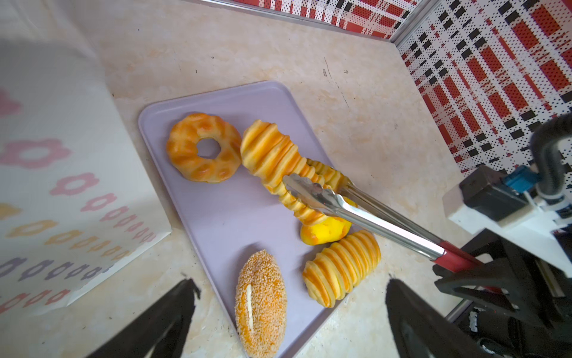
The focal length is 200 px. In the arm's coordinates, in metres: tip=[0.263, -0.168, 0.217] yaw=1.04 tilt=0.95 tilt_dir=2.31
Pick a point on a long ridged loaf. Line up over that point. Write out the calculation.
Long ridged loaf: pixel (272, 151)
Spot straight below the gripper: (228, 282)
Error right in the picture ~ 0.019 m
Error up in the picture ~ 0.129 m
Picture right, in the arm's axes = (cos(yaw), sin(yaw)) = (cos(1.04), sin(1.04)) = (0.506, 0.862)
Picture up, in the arm's axes = (-sin(yaw), cos(yaw)) = (-0.862, 0.506)
Move = error right * picture right + error up * picture up = 0.019 * (0.506, 0.862) + 0.129 * (-0.862, 0.506) = (-0.102, 0.082) m
New position = tip + move = (0.263, -0.168) + (-0.102, 0.082) = (0.161, -0.086) m
Distance to move = sqrt((-0.102)**2 + 0.082**2) = 0.131 m
Already lined up (within 0.02 m)? 0.131 >= 0.02, so no
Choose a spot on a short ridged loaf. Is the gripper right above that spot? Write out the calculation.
Short ridged loaf: pixel (340, 268)
Spot straight below the gripper: (228, 282)
Error right in the picture ~ 0.148 m
Error up in the picture ~ 0.016 m
Picture right, in the arm's axes = (cos(yaw), sin(yaw)) = (cos(1.04), sin(1.04)) = (0.506, 0.862)
Picture up, in the arm's axes = (-sin(yaw), cos(yaw)) = (-0.862, 0.506)
Move = error right * picture right + error up * picture up = 0.148 * (0.506, 0.862) + 0.016 * (-0.862, 0.506) = (0.061, 0.136) m
New position = tip + move = (0.263, -0.168) + (0.061, 0.136) = (0.324, -0.032) m
Distance to move = sqrt(0.061**2 + 0.136**2) = 0.149 m
Lined up (within 0.02 m)? 0.149 >= 0.02, so no
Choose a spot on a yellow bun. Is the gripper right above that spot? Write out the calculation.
Yellow bun: pixel (325, 230)
Spot straight below the gripper: (228, 282)
Error right in the picture ~ 0.132 m
Error up in the picture ~ 0.066 m
Picture right, in the arm's axes = (cos(yaw), sin(yaw)) = (cos(1.04), sin(1.04)) = (0.506, 0.862)
Picture up, in the arm's axes = (-sin(yaw), cos(yaw)) = (-0.862, 0.506)
Move = error right * picture right + error up * picture up = 0.132 * (0.506, 0.862) + 0.066 * (-0.862, 0.506) = (0.010, 0.147) m
New position = tip + move = (0.263, -0.168) + (0.010, 0.147) = (0.273, -0.021) m
Distance to move = sqrt(0.010**2 + 0.147**2) = 0.147 m
Lined up (within 0.02 m)? 0.147 >= 0.02, so no
